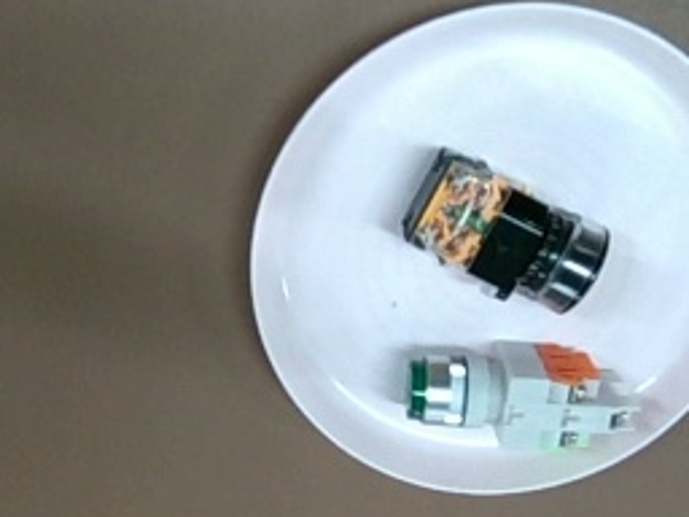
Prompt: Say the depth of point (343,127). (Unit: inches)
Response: Roughly 15.0 in.

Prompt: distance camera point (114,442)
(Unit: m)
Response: Roughly 0.421 m.

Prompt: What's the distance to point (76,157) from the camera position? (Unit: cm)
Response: Estimated at 38.8 cm.

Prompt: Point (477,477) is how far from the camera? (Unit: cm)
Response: Roughly 41.4 cm.

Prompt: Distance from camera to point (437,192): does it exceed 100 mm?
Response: Yes.

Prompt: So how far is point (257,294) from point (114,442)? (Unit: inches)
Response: Somewhere around 3.7 in.

